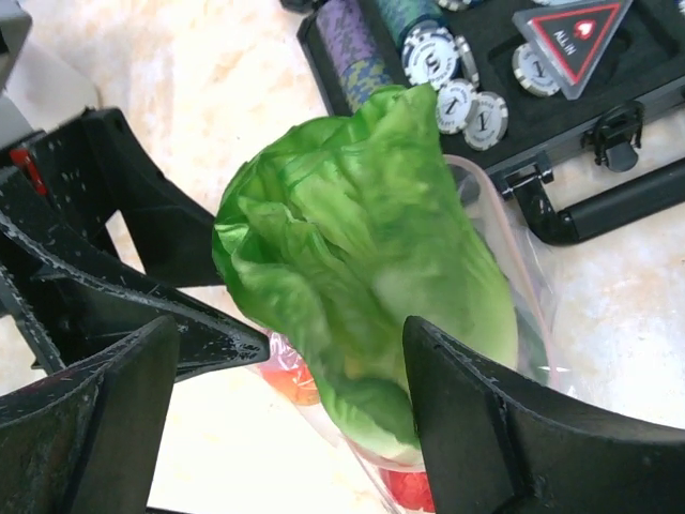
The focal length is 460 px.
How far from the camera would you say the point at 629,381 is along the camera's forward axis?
0.311m

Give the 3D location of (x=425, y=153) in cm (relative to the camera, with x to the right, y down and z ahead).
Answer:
(2.9, -3.7, 16.8)

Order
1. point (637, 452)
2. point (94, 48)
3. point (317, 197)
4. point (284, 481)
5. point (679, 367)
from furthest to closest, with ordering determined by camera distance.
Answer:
point (94, 48) → point (284, 481) → point (679, 367) → point (317, 197) → point (637, 452)

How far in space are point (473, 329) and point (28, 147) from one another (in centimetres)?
18.7

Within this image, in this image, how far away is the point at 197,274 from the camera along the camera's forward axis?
0.247 metres

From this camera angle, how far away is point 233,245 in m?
0.180

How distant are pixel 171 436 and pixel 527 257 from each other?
350 mm

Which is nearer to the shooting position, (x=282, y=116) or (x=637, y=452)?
(x=637, y=452)

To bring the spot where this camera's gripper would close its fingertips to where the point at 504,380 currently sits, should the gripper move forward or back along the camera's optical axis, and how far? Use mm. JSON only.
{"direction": "back", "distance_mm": 50}

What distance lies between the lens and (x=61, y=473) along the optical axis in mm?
71

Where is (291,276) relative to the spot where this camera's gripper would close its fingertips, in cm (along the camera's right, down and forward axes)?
(-0.1, -1.4, 1.5)

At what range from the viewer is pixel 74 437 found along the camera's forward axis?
7.5 cm

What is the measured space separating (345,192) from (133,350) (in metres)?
0.089

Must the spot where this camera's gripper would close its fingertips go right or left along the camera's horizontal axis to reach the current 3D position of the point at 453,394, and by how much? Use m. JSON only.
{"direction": "right", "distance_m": 0.042}

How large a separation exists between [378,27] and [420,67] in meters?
0.055

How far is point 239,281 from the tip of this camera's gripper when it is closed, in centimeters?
3.8

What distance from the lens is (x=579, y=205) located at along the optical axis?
324mm

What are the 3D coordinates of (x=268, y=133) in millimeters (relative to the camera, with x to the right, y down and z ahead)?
(-75, -123, 458)

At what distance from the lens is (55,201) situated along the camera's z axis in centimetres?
18.4

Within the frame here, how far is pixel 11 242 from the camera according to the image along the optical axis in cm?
15.2

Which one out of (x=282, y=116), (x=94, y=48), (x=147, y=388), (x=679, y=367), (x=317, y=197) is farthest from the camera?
(x=94, y=48)

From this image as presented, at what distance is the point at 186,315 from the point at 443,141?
0.244 metres

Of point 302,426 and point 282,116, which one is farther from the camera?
point 282,116

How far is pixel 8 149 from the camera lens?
0.575 ft

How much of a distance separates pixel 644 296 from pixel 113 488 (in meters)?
0.334

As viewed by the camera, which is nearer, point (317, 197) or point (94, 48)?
point (317, 197)

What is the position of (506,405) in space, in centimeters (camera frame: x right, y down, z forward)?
(2.9, 2.6, 8.4)
